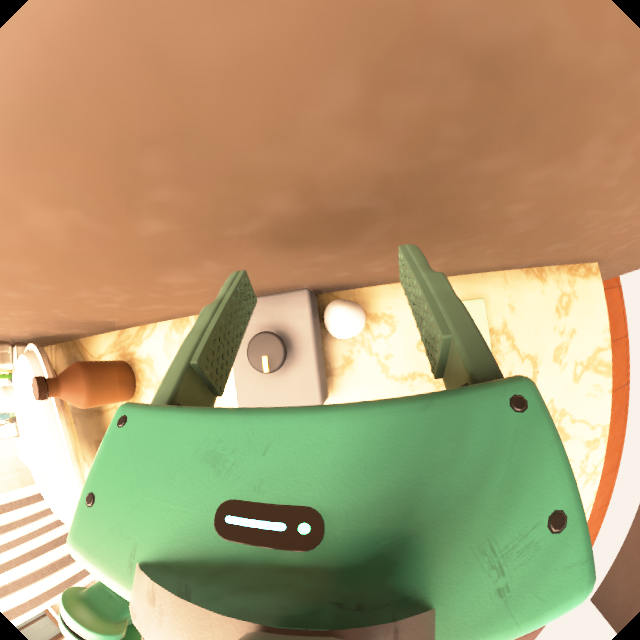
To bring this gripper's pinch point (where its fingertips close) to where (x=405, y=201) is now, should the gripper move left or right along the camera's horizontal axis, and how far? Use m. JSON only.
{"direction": "right", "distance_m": 0.046}

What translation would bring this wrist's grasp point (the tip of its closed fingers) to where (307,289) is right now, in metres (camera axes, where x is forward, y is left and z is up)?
(0.159, 0.016, 0.008)

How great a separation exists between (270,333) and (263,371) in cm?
4.3

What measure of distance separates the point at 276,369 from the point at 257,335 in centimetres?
4.4

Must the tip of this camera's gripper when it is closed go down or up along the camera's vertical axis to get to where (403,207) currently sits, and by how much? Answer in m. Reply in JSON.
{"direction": "up", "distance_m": 0.037}

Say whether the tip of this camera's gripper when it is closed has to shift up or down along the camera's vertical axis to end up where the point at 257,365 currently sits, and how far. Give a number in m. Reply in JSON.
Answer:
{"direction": "down", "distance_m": 0.079}

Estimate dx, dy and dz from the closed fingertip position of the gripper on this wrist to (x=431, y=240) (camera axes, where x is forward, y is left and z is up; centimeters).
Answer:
(4.6, -8.8, 3.6)

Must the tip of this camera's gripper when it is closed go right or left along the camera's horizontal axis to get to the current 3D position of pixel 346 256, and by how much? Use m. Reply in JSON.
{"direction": "right", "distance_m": 0.020}

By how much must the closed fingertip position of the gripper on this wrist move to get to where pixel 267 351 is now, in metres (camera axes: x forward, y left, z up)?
(0.140, 0.060, -0.062)

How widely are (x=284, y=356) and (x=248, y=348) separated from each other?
44 mm

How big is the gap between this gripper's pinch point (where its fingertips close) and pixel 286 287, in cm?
15.4

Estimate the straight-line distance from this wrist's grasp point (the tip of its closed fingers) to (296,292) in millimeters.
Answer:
162

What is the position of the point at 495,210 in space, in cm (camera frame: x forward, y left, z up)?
(13.6, -11.7, 7.3)

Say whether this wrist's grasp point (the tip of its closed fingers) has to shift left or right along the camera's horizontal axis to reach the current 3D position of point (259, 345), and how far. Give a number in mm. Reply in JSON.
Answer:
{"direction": "left", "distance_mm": 69}

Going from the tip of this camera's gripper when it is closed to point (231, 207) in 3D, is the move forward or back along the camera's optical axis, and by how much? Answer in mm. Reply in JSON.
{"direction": "back", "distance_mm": 27}

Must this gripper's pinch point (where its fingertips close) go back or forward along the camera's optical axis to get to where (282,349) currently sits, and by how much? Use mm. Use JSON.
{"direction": "forward", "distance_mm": 137}

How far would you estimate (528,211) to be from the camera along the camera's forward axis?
13.3 centimetres

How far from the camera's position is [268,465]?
0.041 m

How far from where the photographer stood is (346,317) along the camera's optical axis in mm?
294

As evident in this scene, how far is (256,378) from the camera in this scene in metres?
0.302
